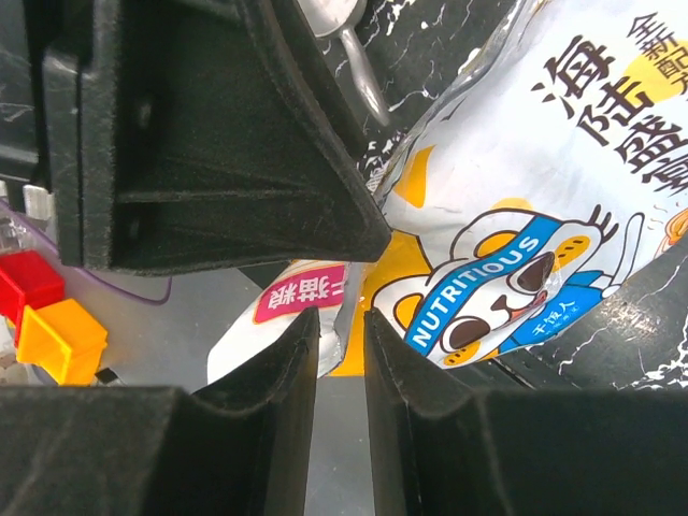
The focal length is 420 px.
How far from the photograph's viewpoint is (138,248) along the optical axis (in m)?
0.103

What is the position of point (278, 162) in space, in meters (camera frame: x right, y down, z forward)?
(-0.016, -0.024, 0.103)

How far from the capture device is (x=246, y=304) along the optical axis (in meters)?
0.573

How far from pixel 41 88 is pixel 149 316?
672 mm

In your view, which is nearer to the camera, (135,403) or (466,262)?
(135,403)

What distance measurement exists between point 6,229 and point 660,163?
3.268 ft

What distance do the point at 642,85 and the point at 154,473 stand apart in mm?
196

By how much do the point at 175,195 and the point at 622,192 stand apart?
187 mm

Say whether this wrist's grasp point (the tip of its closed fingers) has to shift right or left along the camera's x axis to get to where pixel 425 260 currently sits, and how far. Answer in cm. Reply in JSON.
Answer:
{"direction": "right", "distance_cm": 3.9}

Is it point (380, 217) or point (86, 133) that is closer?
point (86, 133)

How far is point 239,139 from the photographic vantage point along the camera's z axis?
3.77 inches

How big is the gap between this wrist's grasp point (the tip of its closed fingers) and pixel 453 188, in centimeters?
6.9

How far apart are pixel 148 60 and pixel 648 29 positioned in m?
0.167

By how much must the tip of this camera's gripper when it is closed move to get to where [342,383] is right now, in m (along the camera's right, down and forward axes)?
(-0.001, 0.132, 0.381)

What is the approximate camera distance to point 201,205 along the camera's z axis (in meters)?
0.108

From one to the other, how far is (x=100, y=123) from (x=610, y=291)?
26.3 cm

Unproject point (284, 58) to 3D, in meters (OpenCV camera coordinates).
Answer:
(-0.011, -0.038, 0.078)

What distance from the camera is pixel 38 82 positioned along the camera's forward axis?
76 millimetres

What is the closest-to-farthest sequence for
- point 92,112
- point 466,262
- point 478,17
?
point 92,112 < point 466,262 < point 478,17

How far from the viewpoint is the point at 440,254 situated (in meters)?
0.191

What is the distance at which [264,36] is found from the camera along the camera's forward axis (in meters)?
0.073

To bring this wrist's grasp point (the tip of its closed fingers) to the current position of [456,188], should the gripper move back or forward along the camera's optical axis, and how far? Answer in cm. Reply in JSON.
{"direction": "forward", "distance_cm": 1.9}

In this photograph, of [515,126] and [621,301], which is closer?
[515,126]

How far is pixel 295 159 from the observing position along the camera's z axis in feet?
0.337

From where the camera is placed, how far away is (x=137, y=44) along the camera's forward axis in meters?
0.072

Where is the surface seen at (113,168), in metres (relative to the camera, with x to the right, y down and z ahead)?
(-0.043, -0.018, 0.078)

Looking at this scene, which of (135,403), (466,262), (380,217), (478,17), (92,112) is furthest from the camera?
(478,17)
